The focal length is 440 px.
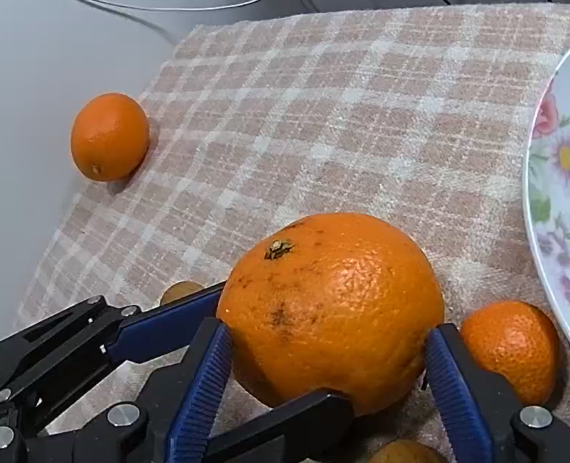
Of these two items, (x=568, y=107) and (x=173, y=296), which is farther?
(x=173, y=296)

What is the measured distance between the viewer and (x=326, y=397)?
0.339 ft

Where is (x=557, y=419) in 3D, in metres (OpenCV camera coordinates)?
(0.052, 0.038, 0.068)

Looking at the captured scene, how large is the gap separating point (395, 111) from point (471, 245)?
85 mm

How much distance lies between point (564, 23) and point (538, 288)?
143 millimetres

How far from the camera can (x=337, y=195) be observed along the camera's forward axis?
0.205 meters

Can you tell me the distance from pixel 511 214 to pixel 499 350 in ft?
0.223

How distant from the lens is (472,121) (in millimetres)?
179

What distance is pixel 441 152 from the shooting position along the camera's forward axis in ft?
0.597

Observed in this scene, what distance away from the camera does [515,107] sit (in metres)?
0.169

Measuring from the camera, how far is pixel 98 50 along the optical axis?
1.215 feet

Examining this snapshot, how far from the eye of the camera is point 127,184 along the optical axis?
0.332 meters

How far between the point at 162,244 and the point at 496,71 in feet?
0.696

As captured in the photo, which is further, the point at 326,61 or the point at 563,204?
the point at 326,61

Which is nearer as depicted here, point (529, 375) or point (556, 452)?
point (556, 452)

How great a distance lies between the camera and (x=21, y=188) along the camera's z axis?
1.146ft

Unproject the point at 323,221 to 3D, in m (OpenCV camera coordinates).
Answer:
(0.012, -0.003, 0.135)

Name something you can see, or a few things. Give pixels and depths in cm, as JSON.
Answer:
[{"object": "big orange", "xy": [333, 308], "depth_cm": 10.9}]
